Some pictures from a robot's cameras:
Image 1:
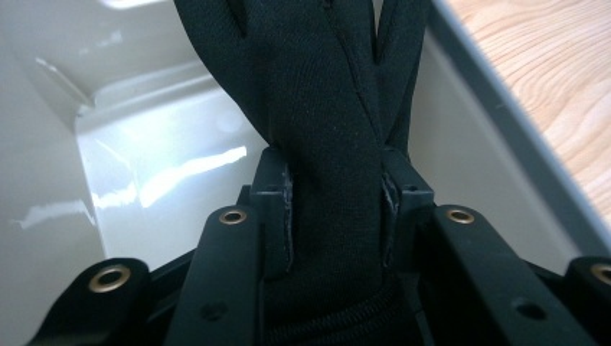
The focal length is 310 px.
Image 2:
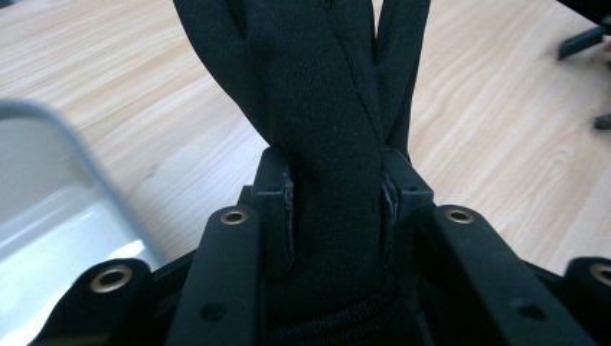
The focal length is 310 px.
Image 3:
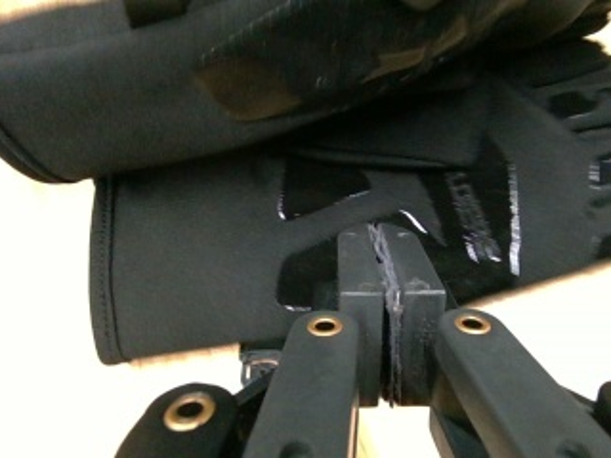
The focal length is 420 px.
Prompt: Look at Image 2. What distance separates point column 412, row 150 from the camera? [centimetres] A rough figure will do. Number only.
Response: 29

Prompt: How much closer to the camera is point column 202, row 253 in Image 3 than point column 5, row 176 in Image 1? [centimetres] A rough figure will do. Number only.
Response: 5

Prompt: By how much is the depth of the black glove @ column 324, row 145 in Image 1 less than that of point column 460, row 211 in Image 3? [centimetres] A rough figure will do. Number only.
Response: 3

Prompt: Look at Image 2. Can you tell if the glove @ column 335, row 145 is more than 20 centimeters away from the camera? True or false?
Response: false

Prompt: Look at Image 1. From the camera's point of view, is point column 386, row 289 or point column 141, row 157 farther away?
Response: point column 141, row 157

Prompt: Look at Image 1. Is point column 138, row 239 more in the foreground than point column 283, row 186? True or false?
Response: false

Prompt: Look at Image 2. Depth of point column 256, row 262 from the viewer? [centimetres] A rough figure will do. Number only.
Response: 6

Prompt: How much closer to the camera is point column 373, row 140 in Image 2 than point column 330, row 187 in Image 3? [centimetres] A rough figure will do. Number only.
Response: 3

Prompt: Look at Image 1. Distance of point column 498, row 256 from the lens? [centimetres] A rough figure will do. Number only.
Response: 6

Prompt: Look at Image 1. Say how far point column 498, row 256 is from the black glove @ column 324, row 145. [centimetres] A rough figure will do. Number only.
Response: 5

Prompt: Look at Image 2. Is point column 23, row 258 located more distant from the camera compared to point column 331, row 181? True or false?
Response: true

